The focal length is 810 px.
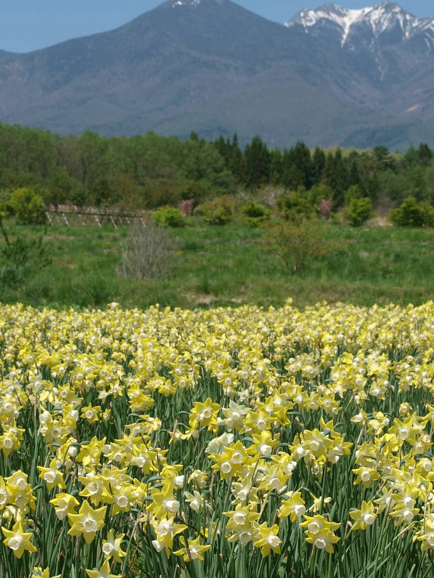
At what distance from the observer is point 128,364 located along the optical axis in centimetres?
719

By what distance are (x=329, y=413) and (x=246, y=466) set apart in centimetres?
245

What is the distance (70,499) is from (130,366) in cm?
473

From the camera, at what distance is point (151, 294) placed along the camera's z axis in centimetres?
1860

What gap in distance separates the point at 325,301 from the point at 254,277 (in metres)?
5.55

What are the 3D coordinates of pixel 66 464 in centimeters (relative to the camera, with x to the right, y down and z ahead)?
(-67, 78, 350)

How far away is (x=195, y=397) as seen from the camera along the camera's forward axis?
609 cm

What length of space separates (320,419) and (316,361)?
3.02 m

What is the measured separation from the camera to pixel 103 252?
2965cm

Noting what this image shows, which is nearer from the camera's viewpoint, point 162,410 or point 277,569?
point 277,569

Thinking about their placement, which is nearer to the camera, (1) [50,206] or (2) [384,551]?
(2) [384,551]

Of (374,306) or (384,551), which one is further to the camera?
(374,306)

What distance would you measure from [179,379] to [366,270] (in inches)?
722

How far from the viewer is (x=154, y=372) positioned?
6463 millimetres

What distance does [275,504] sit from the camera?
3.45m

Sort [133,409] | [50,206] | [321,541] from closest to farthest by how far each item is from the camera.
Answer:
[321,541]
[133,409]
[50,206]

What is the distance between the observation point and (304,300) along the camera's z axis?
18.6m

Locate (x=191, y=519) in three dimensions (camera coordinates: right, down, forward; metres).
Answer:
(-0.11, 0.99, 3.39)

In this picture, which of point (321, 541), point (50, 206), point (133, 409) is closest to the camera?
point (321, 541)

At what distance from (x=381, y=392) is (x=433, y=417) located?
1.35m

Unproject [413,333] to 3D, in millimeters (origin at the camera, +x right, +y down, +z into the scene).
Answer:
(2057, 481, 8587)

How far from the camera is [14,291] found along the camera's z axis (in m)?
18.7

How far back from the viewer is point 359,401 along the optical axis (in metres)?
5.86
